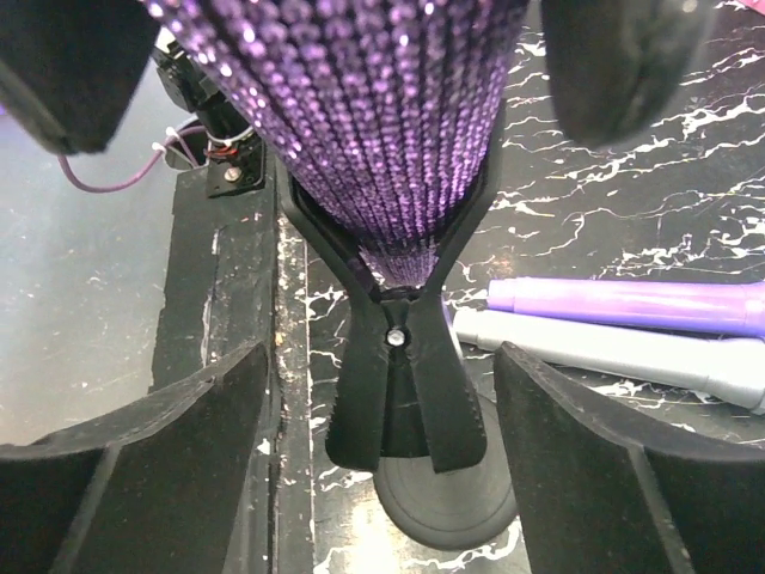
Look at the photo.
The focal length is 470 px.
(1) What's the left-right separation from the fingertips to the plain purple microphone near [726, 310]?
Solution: 23.5 centimetres right
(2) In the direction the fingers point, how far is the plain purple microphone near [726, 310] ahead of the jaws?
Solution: 11.4 centimetres
